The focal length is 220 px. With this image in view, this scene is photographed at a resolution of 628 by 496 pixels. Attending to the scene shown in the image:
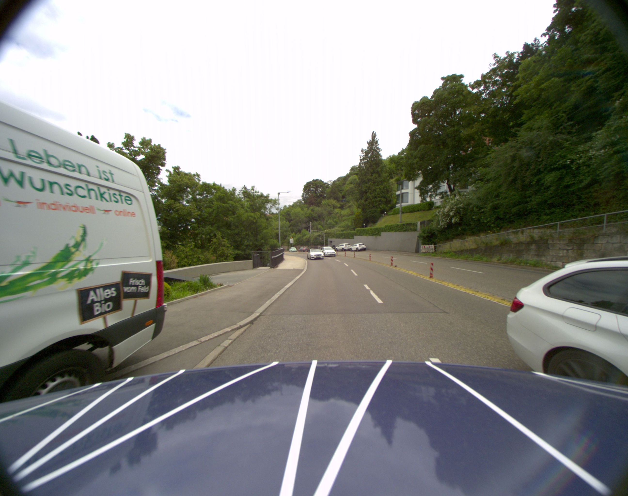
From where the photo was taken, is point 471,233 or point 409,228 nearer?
point 471,233

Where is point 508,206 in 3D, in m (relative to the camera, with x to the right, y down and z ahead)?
(13.99, -3.18, 15.93)

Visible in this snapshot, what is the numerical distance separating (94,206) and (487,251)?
66.5ft

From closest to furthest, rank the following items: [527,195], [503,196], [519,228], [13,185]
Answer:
[13,185]
[527,195]
[519,228]
[503,196]

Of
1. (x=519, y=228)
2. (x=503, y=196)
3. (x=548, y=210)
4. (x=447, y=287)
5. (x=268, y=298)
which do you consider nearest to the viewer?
(x=268, y=298)

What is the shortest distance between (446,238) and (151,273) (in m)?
26.7

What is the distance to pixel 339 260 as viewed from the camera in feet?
82.6

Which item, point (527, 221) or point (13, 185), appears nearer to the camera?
point (13, 185)

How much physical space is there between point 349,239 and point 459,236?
30514 millimetres

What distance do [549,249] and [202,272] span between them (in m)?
19.5

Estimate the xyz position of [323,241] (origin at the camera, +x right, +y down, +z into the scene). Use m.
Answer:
(2.35, -2.59, 61.87)

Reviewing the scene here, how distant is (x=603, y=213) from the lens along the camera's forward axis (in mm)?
10406

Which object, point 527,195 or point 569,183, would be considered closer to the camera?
point 569,183

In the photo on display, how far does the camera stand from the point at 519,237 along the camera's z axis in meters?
13.3

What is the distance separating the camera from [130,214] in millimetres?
2461

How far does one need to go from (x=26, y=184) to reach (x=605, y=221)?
16.4m

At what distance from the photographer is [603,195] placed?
34.6ft

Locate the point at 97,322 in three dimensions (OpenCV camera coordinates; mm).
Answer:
(-1999, 659, 2023)

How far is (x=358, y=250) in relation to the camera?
43.7 meters

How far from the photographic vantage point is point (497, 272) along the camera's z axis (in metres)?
2.96

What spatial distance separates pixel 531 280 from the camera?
8.37 ft

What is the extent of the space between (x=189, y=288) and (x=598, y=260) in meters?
16.4

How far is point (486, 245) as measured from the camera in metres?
16.4
